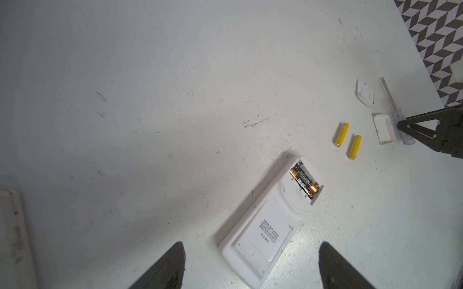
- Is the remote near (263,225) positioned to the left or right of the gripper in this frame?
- Right.
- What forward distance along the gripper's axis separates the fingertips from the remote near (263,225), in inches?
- 2.5 in.
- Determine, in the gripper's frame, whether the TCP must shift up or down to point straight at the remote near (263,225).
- Down.
